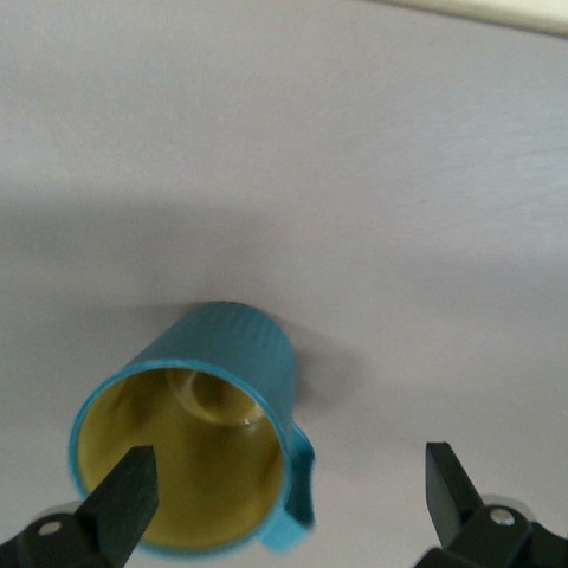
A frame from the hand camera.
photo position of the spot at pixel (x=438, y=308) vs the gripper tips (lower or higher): higher
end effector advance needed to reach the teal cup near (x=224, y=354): 2.3cm
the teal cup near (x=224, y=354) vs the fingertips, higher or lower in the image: higher
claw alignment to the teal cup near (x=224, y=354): left: 2.8cm, up: 3.0cm
